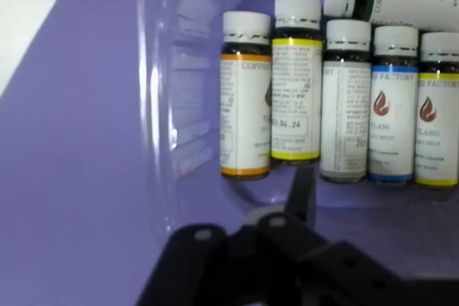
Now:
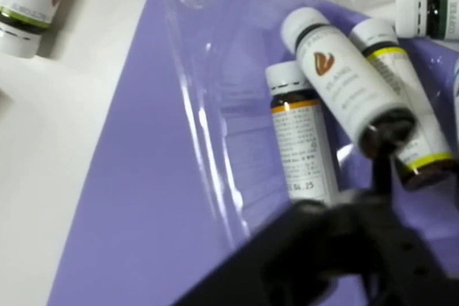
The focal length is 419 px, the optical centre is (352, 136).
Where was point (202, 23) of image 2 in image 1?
out of view
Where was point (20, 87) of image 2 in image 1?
out of view
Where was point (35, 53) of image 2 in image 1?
out of view
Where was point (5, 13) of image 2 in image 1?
out of view
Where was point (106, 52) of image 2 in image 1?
out of view
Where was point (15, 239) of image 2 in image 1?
out of view
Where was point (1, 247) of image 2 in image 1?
out of view
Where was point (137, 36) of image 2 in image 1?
out of view
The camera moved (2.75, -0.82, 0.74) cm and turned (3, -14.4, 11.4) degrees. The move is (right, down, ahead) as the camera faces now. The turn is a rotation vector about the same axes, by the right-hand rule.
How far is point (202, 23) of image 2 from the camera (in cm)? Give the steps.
Match in image 1: out of view, so can't triangulate
Depth ≈ 21.7 cm
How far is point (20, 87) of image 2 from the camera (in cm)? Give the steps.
Match in image 1: out of view, so can't triangulate
Depth ≈ 23.0 cm
